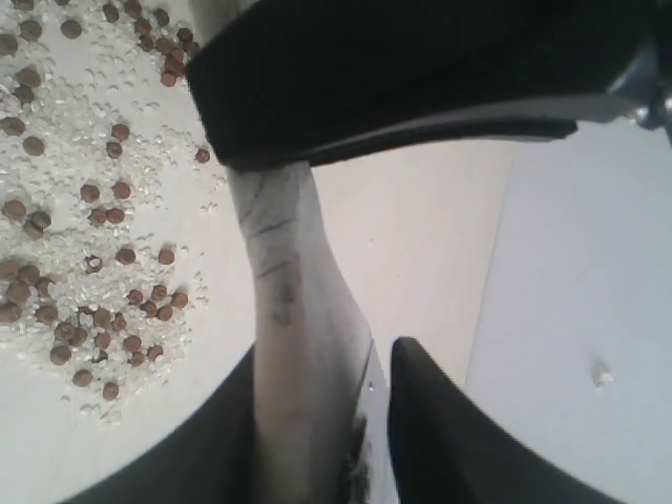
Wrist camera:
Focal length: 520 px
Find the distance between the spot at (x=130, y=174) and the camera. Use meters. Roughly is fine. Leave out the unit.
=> 0.26
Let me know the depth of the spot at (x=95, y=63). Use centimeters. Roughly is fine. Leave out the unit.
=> 24
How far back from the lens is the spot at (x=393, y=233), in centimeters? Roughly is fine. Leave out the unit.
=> 47
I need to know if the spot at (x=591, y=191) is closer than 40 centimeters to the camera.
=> no
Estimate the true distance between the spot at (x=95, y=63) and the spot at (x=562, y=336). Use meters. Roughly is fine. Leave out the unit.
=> 0.47
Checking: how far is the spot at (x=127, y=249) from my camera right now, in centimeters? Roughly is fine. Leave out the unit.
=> 26
